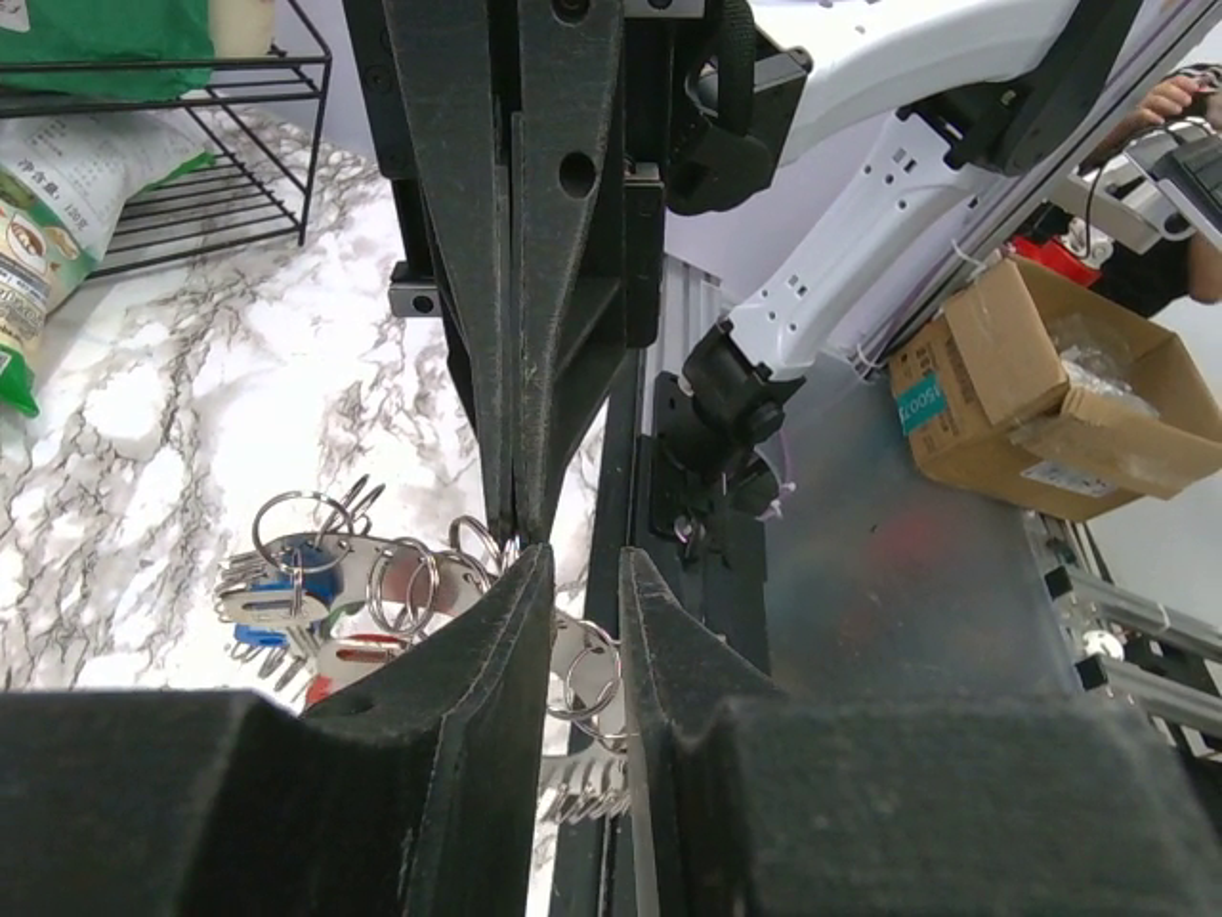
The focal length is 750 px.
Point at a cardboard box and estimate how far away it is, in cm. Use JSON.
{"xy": [999, 425], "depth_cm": 75.4}
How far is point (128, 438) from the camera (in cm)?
47.4
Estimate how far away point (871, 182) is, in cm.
49.3
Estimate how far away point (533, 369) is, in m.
0.158
